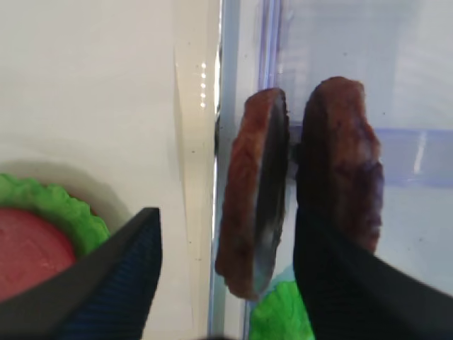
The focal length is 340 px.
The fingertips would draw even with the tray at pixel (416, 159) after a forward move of 0.085m.
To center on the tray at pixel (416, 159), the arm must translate right.
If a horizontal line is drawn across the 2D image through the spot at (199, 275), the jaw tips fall above it.
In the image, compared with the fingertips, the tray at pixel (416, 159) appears higher.
